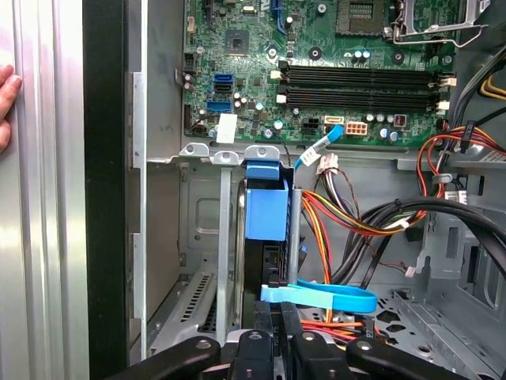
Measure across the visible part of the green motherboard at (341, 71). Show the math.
Actual size ≈ 22.6 cm
Opposite edges: (183, 67), (438, 74)
Size in the image = √((438 − 183)² + (74 − 67)²) = 255 px
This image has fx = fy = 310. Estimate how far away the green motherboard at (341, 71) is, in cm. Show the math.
Depth = focal length × actual size ÷ size in the image = 310 × 22.6 ÷ 255 = 27.5 cm
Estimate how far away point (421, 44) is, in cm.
28.0
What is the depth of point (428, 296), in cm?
30.6
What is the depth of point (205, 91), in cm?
29.1
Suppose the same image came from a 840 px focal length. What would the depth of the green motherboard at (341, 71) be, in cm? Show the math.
Depth = focal length × actual size ÷ size in the image = 840 × 22.6 ÷ 255 = 74.4 cm
